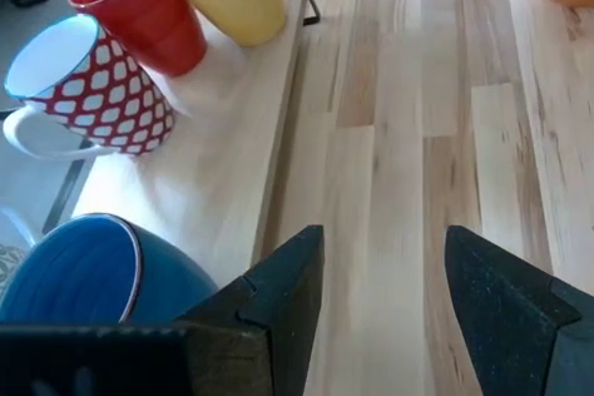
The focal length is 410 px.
| the red-patterned white mug at pixel x=77, y=78 L/R of the fingertips | Left |
| the blue mug at pixel x=104, y=275 L/R of the fingertips | Left |
| the red-patterned white mug at pixel x=77, y=78 forward separation from the jaw tips along the tool axis | 20 centimetres |
| forward gap from the fingertips along the tool axis to the blue mug at pixel x=104, y=275 | 11 centimetres |
